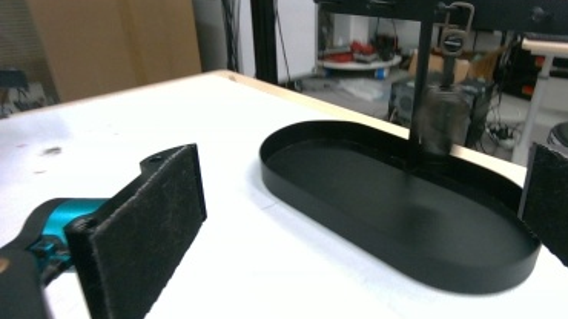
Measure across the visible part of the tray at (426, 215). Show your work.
Actual size ~ 28.8 cm
Opposite edges: (260, 153), (536, 256)
Apparent size = sqrt((536 - 260)**2 + (256 - 153)**2) = 295 px
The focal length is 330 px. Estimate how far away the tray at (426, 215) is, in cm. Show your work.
Distance = focal length * actual size / apparent size = 330 * 28.8 / 295 = 32.2 cm
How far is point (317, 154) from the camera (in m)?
0.428
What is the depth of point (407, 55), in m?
3.486
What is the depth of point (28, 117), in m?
0.539
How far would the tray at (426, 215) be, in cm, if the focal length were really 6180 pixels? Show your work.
Distance = focal length * actual size / apparent size = 6180 * 28.8 / 295 = 603.3 cm
